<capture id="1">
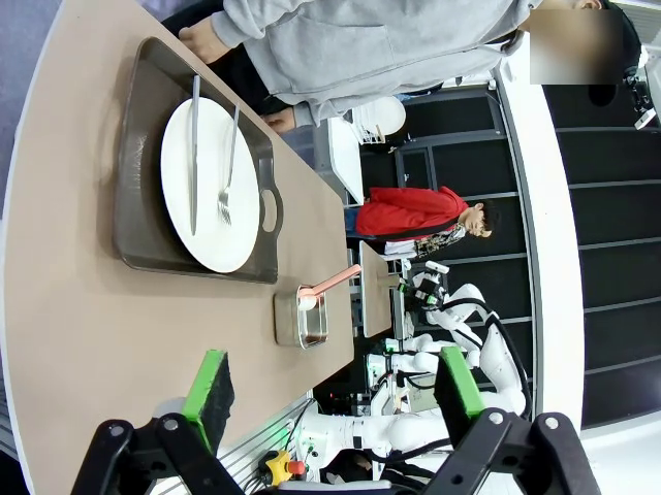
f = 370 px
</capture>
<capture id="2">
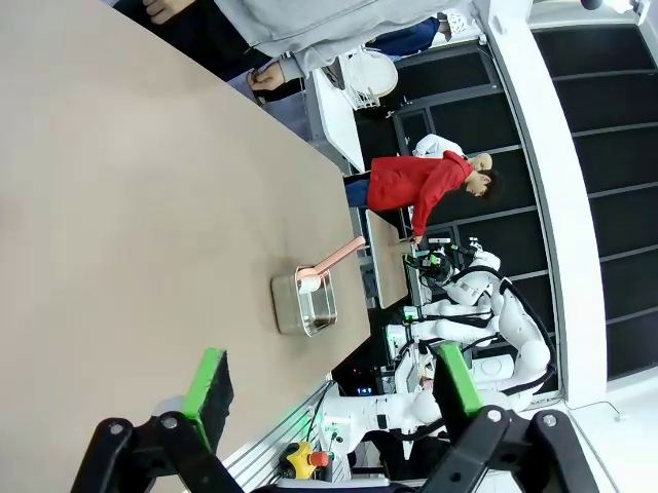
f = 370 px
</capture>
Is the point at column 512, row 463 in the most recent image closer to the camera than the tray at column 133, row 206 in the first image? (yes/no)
yes
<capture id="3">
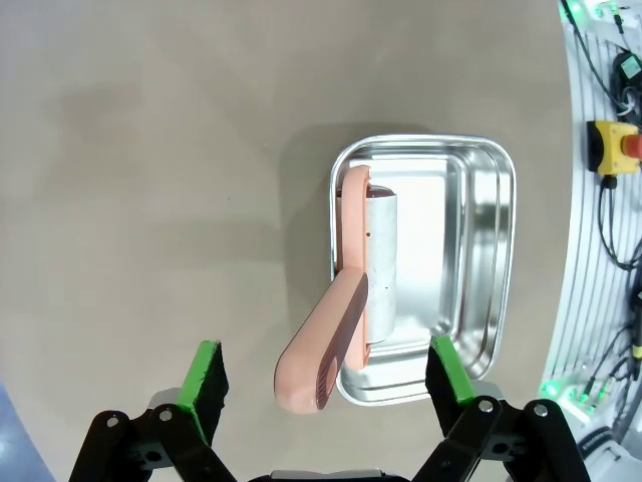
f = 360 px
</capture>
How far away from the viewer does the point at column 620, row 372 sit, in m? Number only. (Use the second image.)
3.30
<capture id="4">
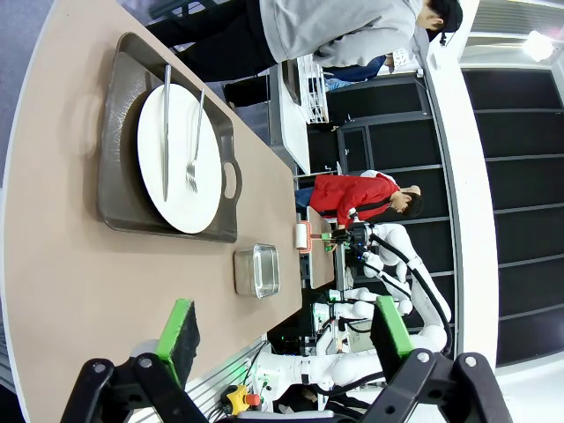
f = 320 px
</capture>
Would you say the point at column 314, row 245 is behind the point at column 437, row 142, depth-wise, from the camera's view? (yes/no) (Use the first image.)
no
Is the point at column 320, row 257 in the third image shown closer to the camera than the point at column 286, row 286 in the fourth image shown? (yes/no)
yes
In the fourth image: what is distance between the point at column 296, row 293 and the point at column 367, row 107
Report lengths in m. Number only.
4.08
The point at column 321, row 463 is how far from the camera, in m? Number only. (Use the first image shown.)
1.08
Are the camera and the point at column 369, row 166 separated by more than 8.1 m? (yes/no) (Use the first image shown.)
no
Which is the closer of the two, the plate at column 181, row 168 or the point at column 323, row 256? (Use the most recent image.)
plate at column 181, row 168
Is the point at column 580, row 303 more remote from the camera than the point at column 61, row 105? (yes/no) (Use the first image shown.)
yes
